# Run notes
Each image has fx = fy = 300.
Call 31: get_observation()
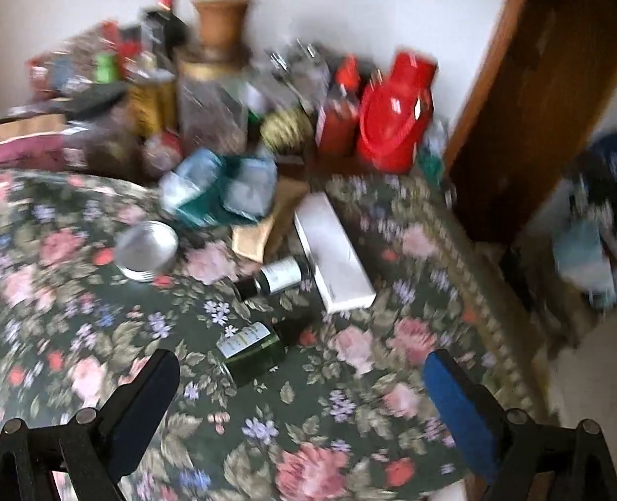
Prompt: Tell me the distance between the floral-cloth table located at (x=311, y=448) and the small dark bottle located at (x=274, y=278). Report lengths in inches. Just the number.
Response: 6.3

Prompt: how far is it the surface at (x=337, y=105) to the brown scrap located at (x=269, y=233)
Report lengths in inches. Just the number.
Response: 9.3

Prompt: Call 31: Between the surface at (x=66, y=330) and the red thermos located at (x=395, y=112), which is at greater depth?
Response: red thermos located at (x=395, y=112)

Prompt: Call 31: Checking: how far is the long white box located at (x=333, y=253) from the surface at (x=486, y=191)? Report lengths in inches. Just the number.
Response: 65.1

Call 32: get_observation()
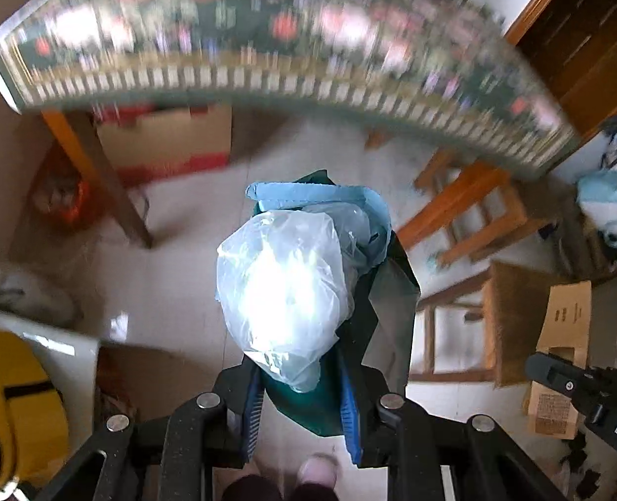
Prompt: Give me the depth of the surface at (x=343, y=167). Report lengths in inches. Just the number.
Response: 42.0

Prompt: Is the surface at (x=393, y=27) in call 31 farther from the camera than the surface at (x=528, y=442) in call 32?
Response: No

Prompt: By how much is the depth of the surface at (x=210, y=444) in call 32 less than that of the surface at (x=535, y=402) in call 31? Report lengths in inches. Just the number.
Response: 7.2

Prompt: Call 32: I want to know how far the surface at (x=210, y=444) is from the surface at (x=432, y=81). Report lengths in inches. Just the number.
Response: 12.8

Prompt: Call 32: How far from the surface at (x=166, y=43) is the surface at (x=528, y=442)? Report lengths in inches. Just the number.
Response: 64.0

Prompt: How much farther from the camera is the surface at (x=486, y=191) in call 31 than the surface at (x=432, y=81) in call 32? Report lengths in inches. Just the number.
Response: 51.6

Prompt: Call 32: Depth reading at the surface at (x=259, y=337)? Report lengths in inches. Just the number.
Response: 3.4

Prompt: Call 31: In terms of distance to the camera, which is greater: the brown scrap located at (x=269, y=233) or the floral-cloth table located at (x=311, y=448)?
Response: brown scrap

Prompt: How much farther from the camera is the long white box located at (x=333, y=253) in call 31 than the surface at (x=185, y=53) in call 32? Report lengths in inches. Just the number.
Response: 3.9

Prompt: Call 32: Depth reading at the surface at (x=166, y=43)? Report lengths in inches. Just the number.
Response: 8.3

